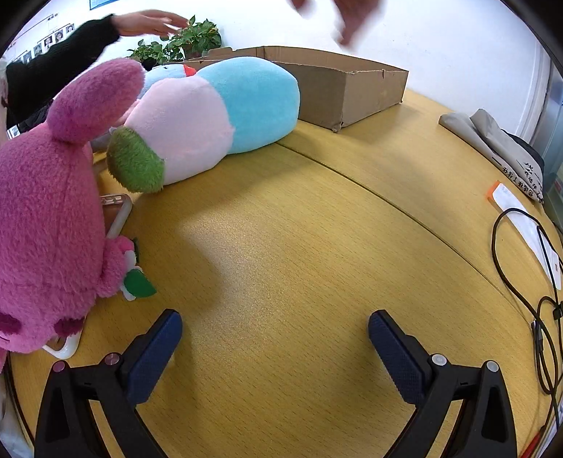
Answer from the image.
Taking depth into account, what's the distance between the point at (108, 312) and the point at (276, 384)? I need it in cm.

11.3

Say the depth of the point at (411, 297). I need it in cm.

11.6

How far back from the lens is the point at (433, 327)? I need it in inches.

4.0

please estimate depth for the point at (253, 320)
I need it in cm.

10.9

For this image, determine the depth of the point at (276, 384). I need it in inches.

3.4

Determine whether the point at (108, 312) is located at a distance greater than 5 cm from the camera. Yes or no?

yes

